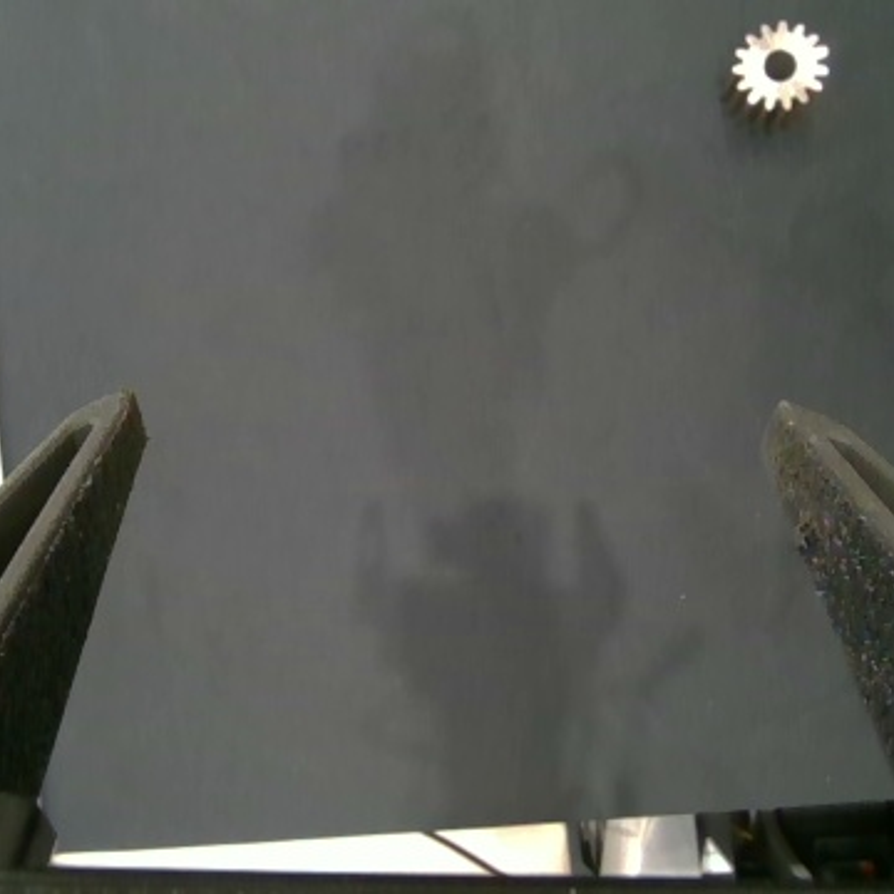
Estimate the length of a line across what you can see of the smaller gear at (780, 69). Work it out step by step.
Actual span ~ 4.0 cm
Edge pixels: (736, 64), (825, 74)
Span in pixels = sqrt((825 - 736)**2 + (74 - 64)**2) = 90 px
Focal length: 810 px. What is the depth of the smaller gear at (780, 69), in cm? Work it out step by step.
Distance from the camera = focal length * actual span / span in pixels = 810 * 4.0 / 90 = 36.0 cm
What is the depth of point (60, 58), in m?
0.45
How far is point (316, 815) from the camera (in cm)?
42.4
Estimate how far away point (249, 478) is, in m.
0.43
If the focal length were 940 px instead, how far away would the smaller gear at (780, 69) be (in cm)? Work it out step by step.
Distance from the camera = focal length * actual span / span in pixels = 940 * 4.0 / 90 = 41.8 cm
